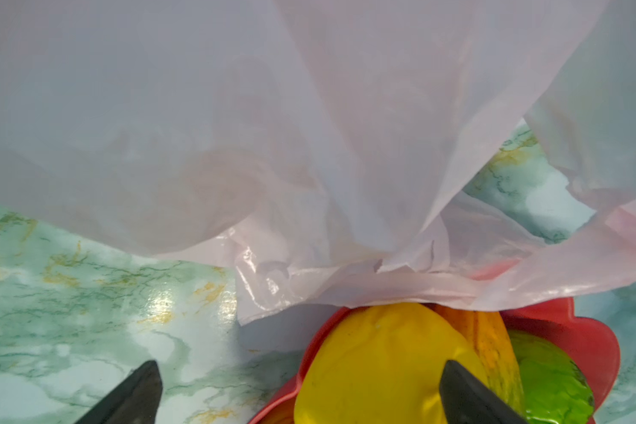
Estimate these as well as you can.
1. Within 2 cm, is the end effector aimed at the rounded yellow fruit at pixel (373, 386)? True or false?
false
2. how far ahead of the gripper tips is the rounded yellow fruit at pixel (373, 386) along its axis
approximately 0.8 cm
